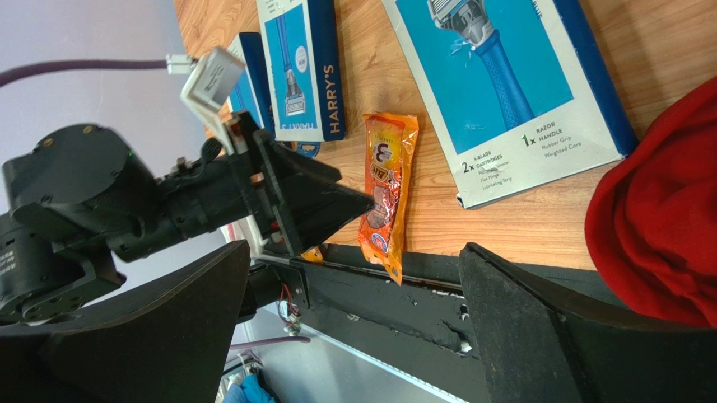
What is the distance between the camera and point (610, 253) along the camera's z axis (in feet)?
0.704

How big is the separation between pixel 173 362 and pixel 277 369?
811 mm

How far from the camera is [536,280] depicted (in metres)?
0.093

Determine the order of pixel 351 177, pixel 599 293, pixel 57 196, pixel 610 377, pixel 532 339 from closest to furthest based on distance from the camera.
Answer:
pixel 610 377 → pixel 532 339 → pixel 57 196 → pixel 599 293 → pixel 351 177

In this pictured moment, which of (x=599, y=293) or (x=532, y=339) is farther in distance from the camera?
(x=599, y=293)

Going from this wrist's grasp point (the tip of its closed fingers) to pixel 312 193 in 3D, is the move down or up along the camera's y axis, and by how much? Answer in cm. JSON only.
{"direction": "up", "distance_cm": 2.2}

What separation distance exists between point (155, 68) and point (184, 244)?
41.8 cm

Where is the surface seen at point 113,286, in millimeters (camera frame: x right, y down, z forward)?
(-181, 65, 270)

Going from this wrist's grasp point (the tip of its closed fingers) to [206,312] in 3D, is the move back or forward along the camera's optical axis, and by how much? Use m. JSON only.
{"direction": "back", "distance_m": 0.042}

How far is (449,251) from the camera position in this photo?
0.348 meters

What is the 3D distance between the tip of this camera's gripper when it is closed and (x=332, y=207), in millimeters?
153

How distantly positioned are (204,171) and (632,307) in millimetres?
304

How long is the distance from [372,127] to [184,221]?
0.638 feet

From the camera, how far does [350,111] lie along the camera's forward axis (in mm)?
415

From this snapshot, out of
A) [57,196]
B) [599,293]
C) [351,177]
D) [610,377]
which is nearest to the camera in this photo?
[610,377]

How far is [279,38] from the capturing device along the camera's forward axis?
0.434 m

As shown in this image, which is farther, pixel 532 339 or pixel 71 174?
pixel 71 174

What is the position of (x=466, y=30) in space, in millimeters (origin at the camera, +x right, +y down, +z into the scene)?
(78, -118, 249)

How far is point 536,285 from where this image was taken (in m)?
0.089

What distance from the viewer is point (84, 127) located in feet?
0.716

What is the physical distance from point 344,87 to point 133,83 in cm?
63.2

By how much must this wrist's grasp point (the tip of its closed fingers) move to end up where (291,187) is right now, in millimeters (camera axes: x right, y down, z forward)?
(-47, -27, 126)

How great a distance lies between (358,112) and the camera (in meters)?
0.405

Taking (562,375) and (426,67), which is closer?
(562,375)

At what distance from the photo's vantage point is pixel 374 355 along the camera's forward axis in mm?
484

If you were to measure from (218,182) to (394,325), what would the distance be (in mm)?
273

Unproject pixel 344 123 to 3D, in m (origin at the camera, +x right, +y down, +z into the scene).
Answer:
(-0.011, -0.089, 0.421)
